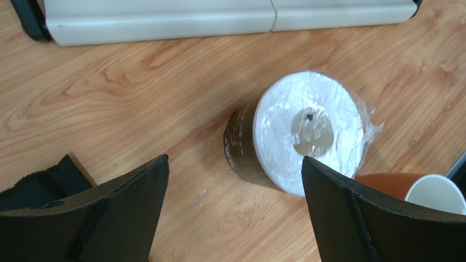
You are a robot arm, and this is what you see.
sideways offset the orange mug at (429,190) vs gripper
right 7.7 in
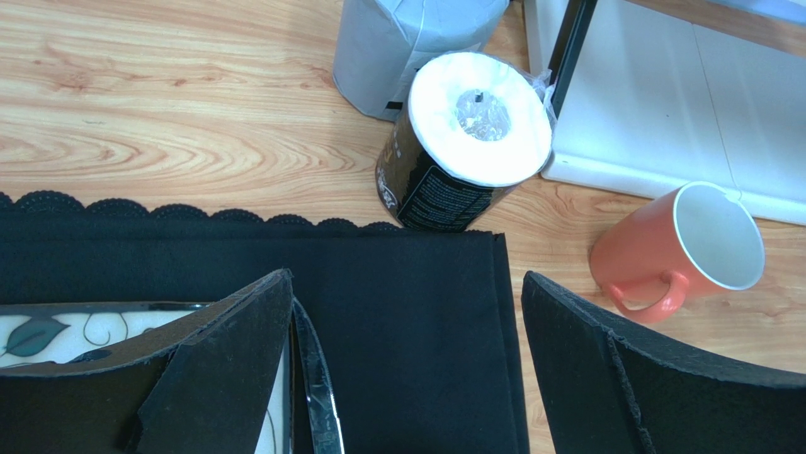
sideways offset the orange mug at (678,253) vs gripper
right 7.2 in
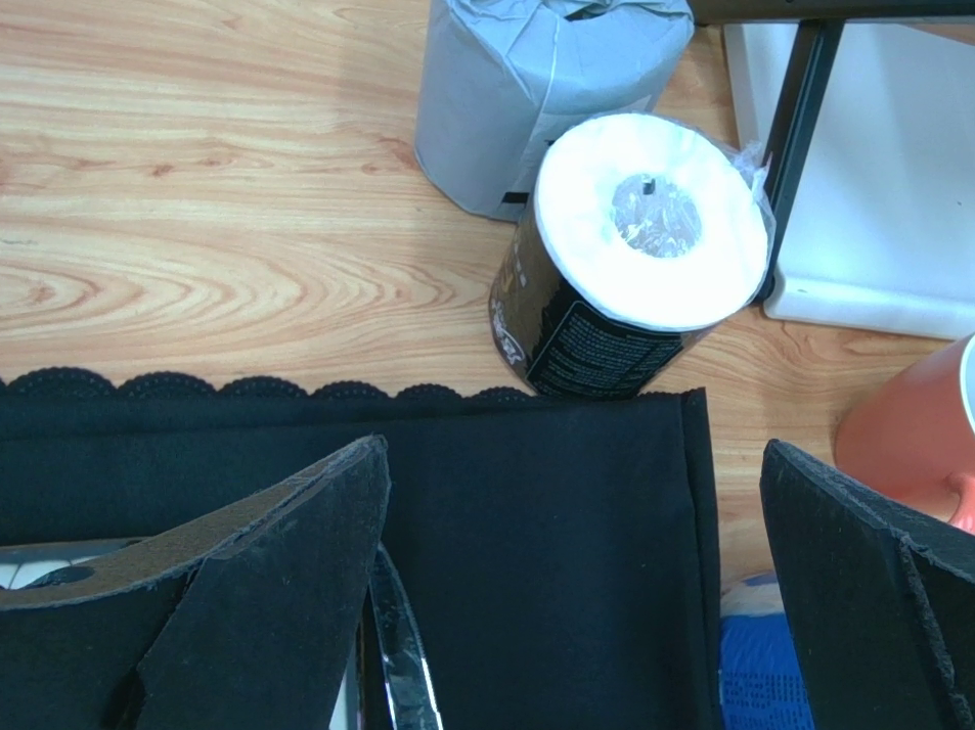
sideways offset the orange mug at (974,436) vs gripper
right 6.7 in
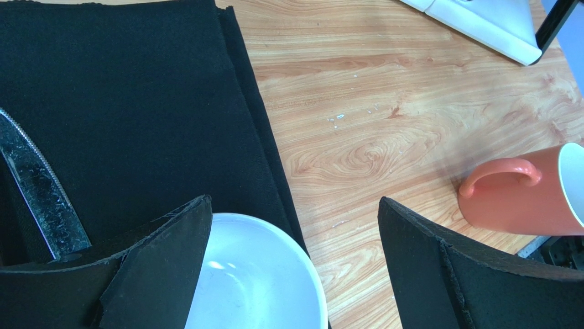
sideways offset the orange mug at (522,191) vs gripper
right 8.0 in
